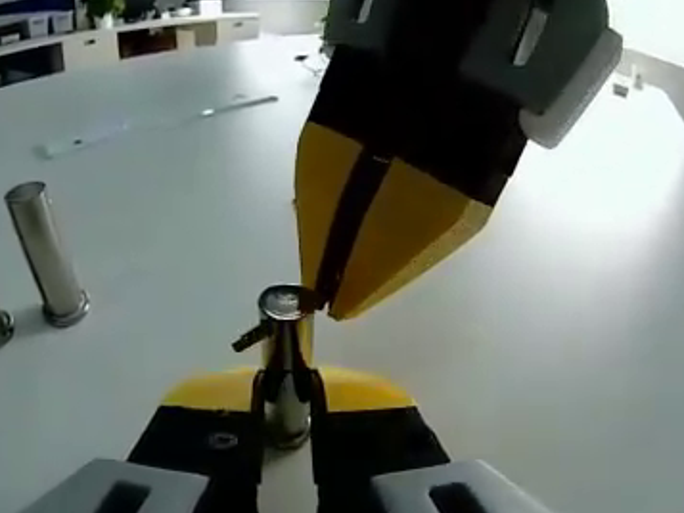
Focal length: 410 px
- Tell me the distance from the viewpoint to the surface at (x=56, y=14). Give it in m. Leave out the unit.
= 3.275
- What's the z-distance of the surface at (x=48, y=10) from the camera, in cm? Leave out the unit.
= 318.5
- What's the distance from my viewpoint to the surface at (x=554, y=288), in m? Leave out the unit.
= 0.206
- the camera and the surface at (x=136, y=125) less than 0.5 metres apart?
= yes
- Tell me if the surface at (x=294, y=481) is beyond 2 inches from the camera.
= yes
